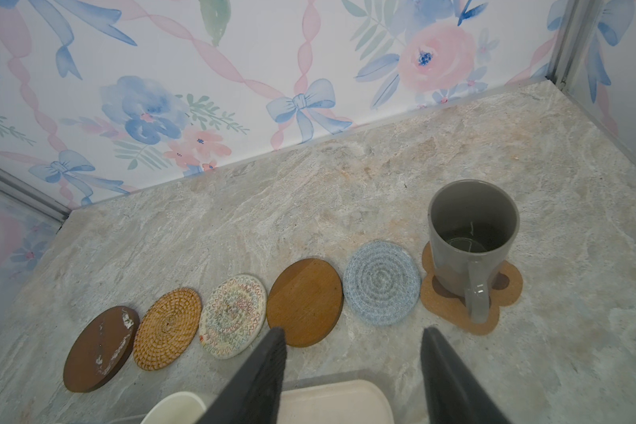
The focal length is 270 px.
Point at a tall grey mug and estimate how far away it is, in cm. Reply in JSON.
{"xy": [472, 210], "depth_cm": 30.4}
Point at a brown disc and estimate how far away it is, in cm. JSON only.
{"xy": [305, 299], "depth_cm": 36.3}
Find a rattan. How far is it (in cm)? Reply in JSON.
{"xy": [167, 329], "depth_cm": 39.6}
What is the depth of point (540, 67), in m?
0.531
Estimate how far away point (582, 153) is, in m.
0.395
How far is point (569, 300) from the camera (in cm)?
29.6
